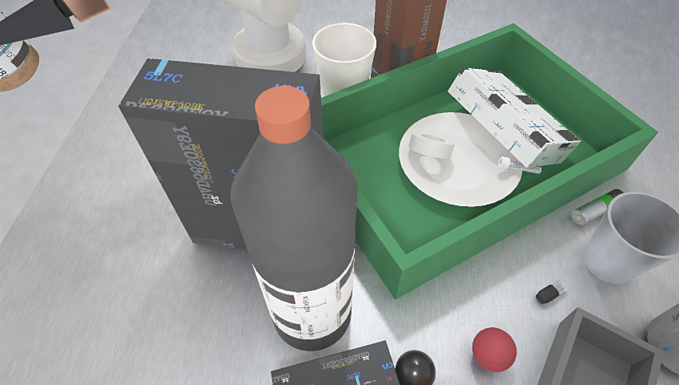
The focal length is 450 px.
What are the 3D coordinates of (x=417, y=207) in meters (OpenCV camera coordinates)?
(0.100, 0.019, 0.579)

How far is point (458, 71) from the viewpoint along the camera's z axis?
68.4 centimetres

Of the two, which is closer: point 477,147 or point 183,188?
point 183,188

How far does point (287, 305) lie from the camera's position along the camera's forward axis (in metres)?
0.38

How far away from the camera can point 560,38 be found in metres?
0.79

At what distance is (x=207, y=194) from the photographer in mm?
457

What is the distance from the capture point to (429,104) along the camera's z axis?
68.9cm

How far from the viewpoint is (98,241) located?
0.56 metres

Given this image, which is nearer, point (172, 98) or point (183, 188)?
point (172, 98)

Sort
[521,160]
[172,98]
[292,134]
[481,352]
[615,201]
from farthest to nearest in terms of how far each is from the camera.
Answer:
[521,160] → [615,201] → [481,352] → [172,98] → [292,134]

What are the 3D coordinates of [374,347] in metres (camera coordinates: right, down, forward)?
(0.034, 0.152, 0.443)

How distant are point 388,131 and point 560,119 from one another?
25.6cm

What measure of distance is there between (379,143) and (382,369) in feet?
1.05

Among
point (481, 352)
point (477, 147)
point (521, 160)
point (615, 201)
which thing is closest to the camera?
point (481, 352)

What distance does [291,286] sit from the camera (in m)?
0.34

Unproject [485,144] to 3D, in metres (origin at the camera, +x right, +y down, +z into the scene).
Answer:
(0.205, -0.067, 0.632)

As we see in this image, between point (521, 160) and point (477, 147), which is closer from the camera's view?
point (521, 160)

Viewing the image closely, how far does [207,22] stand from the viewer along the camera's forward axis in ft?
2.68

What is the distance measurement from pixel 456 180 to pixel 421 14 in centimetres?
21.8

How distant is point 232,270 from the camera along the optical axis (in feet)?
1.75

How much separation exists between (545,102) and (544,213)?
205mm

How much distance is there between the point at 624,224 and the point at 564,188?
7.8cm

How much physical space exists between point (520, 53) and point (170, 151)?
1.763 ft
